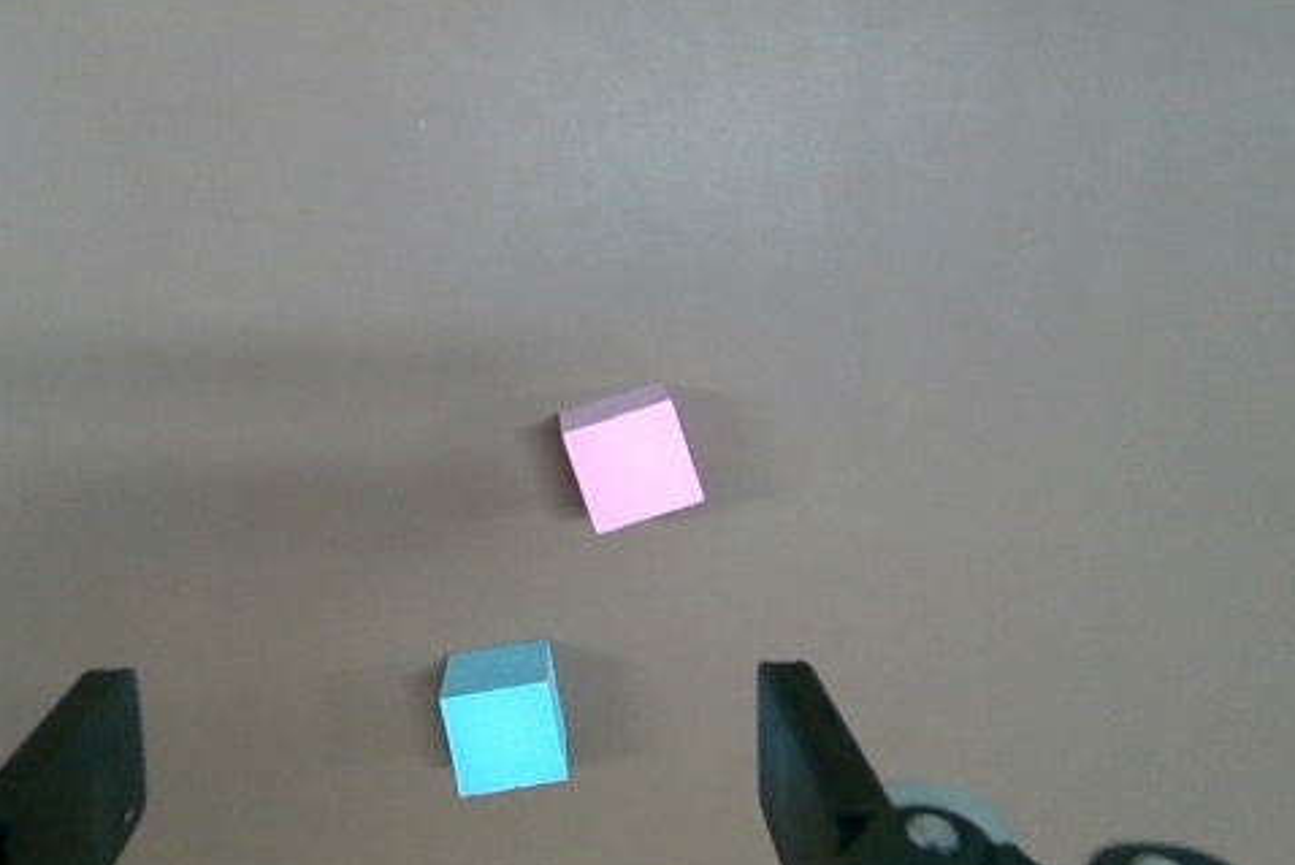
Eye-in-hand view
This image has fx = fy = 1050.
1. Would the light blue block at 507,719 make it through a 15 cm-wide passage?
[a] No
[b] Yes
[b] Yes
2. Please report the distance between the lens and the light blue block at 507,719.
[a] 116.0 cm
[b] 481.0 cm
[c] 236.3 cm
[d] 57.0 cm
[d] 57.0 cm
